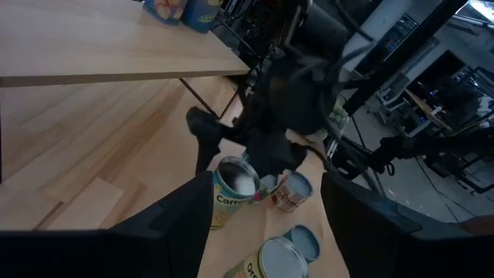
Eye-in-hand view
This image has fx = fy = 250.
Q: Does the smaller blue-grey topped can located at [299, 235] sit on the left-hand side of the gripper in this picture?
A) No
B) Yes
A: A
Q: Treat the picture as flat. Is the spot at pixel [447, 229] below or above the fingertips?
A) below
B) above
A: A
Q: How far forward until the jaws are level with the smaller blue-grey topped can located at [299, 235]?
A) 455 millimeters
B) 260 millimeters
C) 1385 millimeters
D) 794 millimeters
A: B
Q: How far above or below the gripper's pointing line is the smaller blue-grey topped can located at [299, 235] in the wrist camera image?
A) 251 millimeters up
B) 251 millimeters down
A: B
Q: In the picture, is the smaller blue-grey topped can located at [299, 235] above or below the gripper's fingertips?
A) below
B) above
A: A
